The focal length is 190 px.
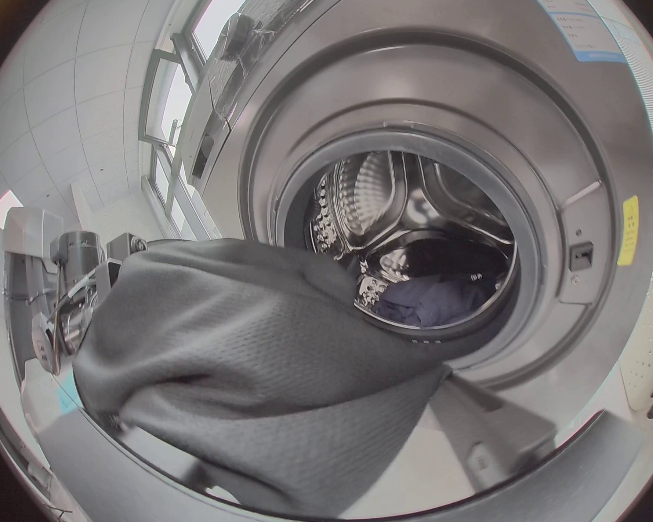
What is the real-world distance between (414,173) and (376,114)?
0.948 feet

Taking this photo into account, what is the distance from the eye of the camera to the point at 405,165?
1.188 ft

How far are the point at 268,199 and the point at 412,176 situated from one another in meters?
0.304

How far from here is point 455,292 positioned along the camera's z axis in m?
0.254

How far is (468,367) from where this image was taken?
0.185 metres

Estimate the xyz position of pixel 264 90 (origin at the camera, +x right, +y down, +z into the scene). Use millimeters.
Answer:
(-63, -166, 143)

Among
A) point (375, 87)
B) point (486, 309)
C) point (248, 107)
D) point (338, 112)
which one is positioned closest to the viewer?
point (375, 87)

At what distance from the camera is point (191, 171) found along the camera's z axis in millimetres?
290

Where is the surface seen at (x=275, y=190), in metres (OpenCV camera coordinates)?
(-0.063, -0.086, 0.222)

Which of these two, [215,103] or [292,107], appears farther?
[215,103]

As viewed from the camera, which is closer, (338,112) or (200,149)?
(338,112)

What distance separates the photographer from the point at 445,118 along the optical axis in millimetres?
96

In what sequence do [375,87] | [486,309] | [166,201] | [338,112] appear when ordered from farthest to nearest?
1. [166,201]
2. [486,309]
3. [338,112]
4. [375,87]

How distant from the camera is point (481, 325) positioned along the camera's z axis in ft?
0.662

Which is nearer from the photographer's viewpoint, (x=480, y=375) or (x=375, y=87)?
(x=375, y=87)

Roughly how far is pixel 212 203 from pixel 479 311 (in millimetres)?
478

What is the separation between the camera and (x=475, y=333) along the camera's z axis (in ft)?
0.675

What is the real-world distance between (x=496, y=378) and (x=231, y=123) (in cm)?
46.7

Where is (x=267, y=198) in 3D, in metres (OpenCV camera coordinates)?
(-0.078, -0.082, 0.239)

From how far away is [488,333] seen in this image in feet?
0.570

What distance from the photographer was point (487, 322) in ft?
0.629

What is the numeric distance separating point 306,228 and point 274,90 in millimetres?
195

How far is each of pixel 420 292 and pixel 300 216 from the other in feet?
0.838
